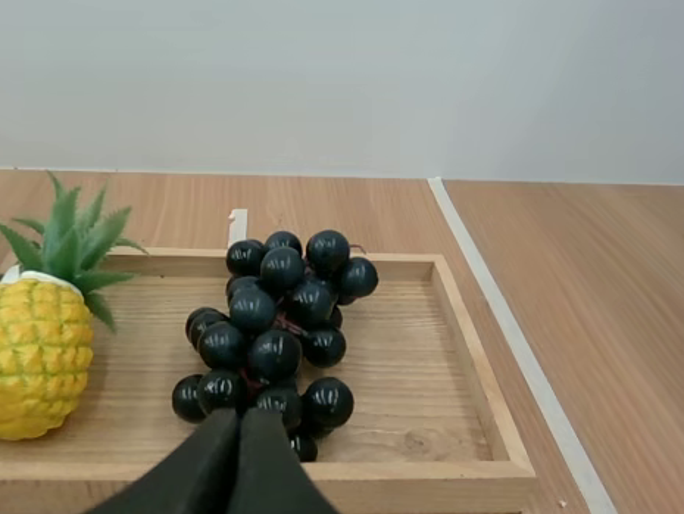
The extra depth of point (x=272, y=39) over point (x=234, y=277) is 11.8 cm.
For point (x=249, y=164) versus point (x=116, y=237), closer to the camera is point (x=116, y=237).
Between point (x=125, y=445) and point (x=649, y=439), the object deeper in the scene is point (x=649, y=439).
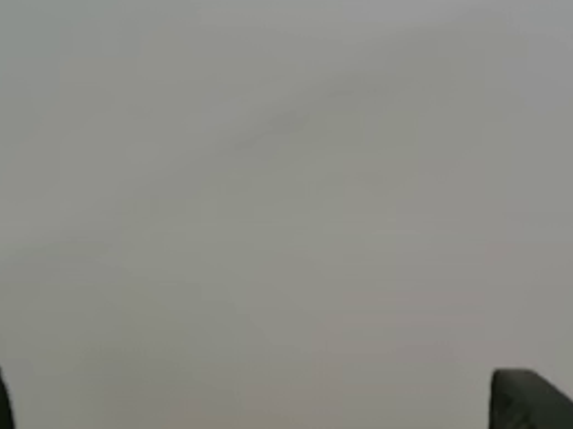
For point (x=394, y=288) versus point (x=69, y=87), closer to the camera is point (x=69, y=87).
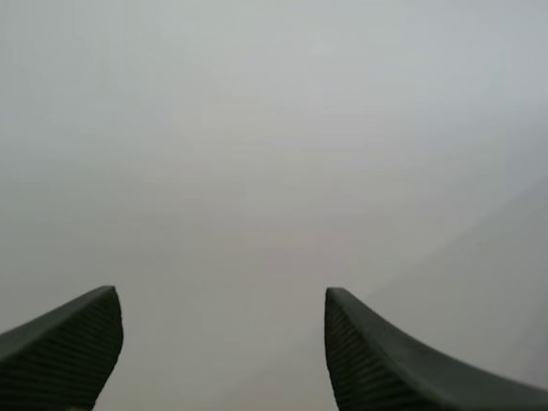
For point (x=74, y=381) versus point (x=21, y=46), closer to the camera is point (x=74, y=381).
